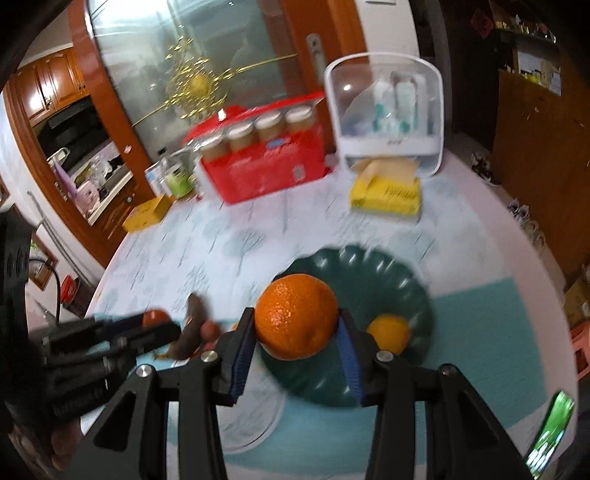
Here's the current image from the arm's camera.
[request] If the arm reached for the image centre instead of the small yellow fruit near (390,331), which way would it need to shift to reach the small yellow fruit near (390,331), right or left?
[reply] Right.
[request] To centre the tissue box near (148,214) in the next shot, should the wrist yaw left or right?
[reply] Left.
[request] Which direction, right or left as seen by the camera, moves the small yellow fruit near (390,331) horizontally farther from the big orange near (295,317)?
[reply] Right.
